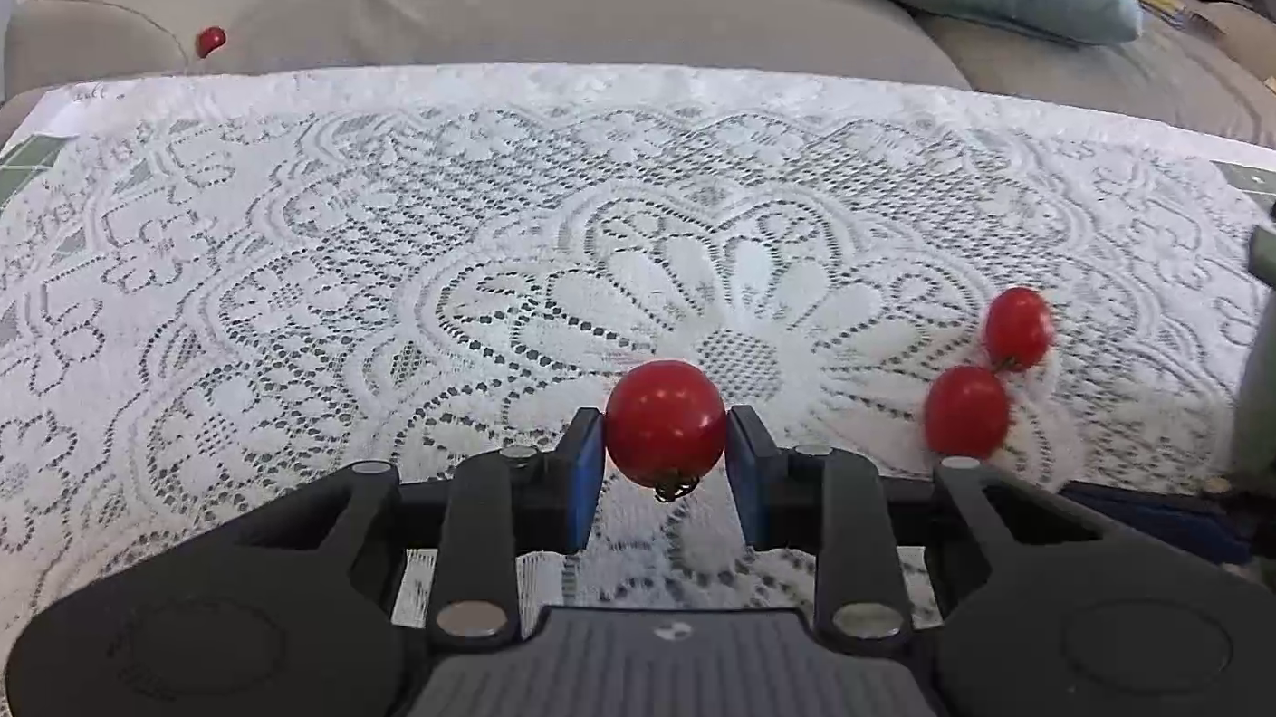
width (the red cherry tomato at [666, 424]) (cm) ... 2.8
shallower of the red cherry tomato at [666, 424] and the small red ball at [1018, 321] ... red cherry tomato
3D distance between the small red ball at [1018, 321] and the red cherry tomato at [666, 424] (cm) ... 15.5
